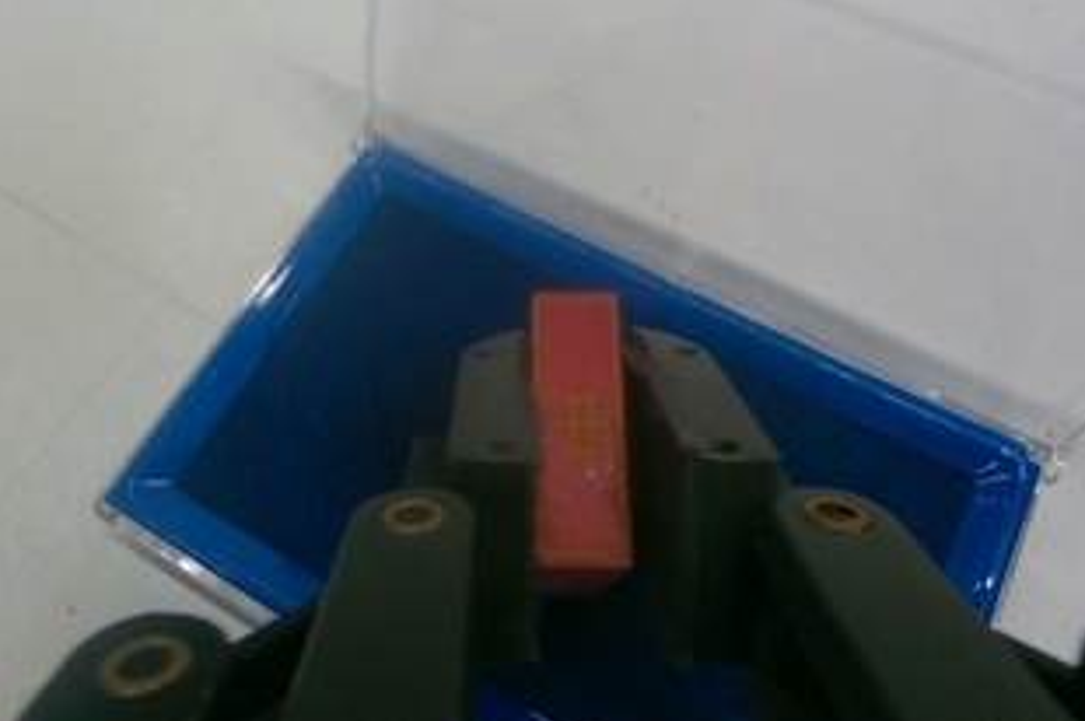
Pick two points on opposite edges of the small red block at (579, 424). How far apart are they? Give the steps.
Physical span ≈ 3.8 cm
Edge pixels: (574, 290), (585, 584)
Span in the image = √((585 - 574)² + (584 - 290)²) = 294 px
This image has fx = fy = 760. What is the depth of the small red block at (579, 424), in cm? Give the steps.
Distance = focal length · physical span / span in the image = 760 · 3.8 / 294 = 9.8 cm
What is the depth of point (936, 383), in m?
0.147
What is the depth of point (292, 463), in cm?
12.9
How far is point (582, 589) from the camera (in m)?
0.112
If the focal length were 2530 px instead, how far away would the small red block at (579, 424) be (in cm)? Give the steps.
Distance = focal length · physical span / span in the image = 2530 · 3.8 / 294 = 32.7 cm
